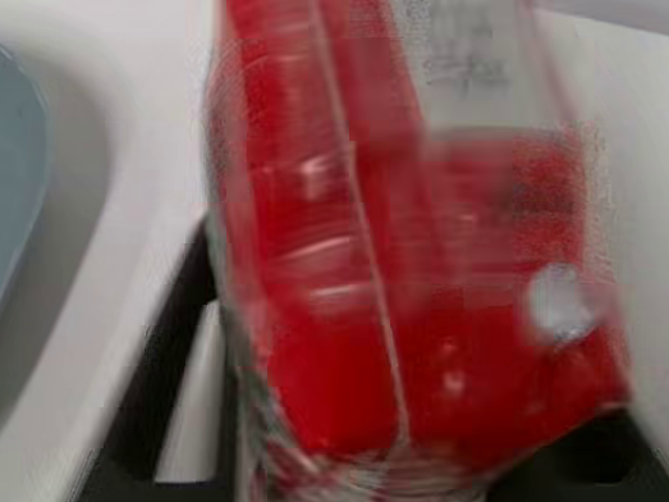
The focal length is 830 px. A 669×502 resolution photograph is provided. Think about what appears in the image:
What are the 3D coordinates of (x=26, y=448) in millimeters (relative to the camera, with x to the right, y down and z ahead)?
(-66, 42, 172)

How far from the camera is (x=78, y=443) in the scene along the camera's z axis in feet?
0.57

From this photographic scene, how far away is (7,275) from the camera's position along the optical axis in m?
0.18

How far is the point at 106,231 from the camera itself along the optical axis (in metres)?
0.20

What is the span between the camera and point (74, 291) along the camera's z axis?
0.19 metres

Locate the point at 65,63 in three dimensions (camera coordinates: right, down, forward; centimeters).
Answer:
(-7.9, -5.5, 23.6)

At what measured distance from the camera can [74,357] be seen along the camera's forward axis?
0.18m

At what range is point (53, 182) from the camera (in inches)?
8.34

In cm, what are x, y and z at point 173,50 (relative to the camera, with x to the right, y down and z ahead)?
(-4.8, -5.9, 24.0)

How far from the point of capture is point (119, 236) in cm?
20.4

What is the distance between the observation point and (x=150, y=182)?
21.3 cm

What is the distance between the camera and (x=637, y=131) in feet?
0.76
